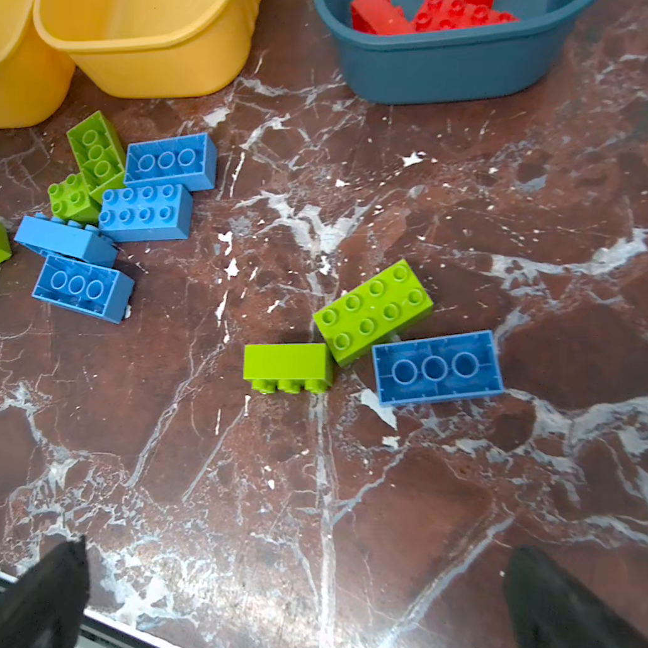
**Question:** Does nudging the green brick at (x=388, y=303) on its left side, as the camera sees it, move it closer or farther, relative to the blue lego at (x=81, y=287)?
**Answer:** Farther.

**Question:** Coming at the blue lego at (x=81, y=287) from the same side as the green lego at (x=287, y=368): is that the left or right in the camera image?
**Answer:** Right.

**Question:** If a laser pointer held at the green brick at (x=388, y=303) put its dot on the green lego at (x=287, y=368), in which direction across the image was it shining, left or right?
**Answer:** Left.

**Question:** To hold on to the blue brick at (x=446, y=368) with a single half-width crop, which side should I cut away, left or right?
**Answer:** Left.

